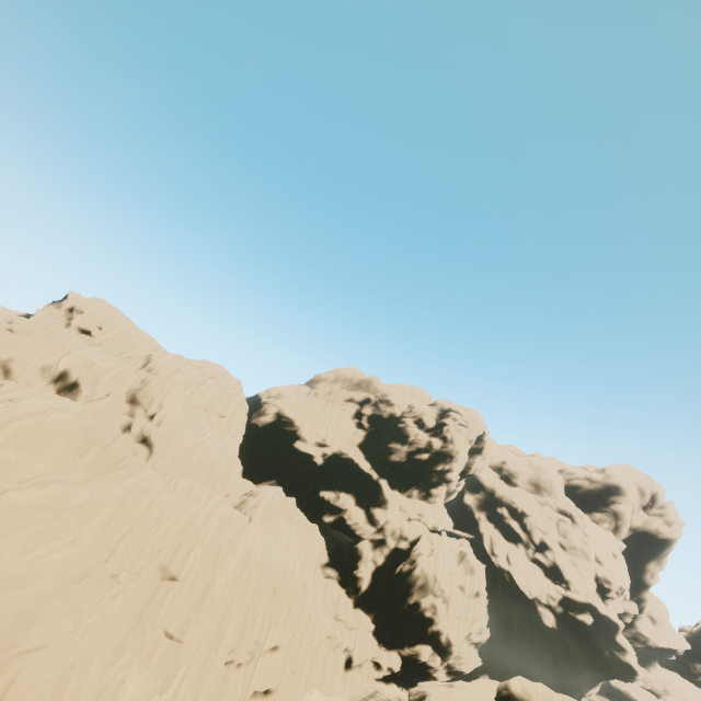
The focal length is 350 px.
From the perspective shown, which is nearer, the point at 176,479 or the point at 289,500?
the point at 176,479

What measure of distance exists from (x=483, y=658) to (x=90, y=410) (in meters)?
59.2

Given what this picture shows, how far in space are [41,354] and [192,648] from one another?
28.2m

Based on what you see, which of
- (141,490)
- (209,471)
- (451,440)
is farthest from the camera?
(451,440)

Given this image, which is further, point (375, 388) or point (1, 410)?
point (375, 388)

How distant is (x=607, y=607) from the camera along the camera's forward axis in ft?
186

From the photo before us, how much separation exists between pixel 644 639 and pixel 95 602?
374 ft

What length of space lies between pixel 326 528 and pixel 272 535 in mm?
17061

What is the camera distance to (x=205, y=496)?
29.6 m

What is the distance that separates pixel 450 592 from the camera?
148 ft

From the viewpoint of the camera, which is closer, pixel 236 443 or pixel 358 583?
pixel 358 583

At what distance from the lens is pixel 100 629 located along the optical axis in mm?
16969

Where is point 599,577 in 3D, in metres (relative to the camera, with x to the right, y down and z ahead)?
(41.01, 37.41, 57.69)

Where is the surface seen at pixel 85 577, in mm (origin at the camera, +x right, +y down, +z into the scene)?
(-12511, 10750, 16578)

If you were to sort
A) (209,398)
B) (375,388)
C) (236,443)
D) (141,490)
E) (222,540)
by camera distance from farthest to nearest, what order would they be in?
(375,388), (236,443), (209,398), (222,540), (141,490)

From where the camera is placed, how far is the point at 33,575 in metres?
13.4

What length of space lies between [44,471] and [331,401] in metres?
47.9

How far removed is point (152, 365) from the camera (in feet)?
132

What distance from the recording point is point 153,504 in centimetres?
2275

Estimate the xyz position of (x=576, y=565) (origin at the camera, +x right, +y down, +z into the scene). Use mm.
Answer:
(36218, 34464, 56125)

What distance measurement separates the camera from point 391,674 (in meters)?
41.2

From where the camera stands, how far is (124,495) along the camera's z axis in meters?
21.2

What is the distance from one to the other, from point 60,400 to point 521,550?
2640 inches
